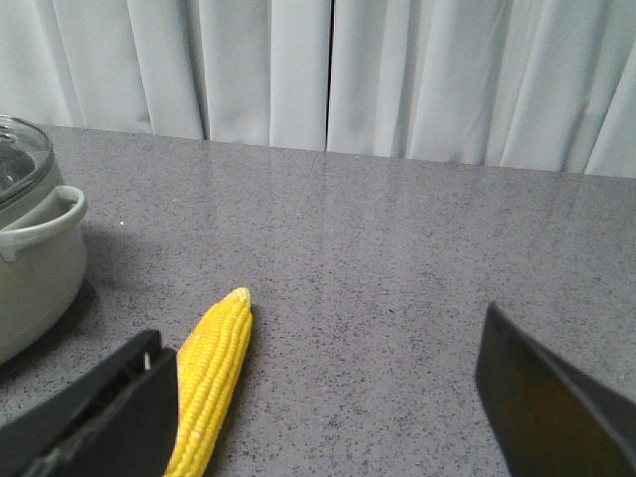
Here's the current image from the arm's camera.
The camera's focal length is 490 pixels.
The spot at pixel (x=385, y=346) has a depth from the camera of 16.6 inches.
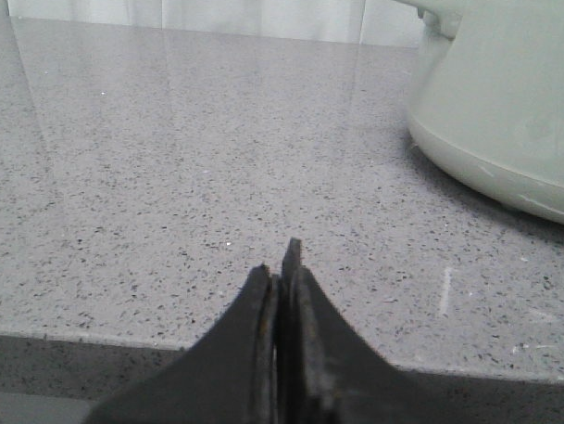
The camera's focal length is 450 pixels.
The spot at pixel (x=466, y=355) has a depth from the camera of 7.4 inches.
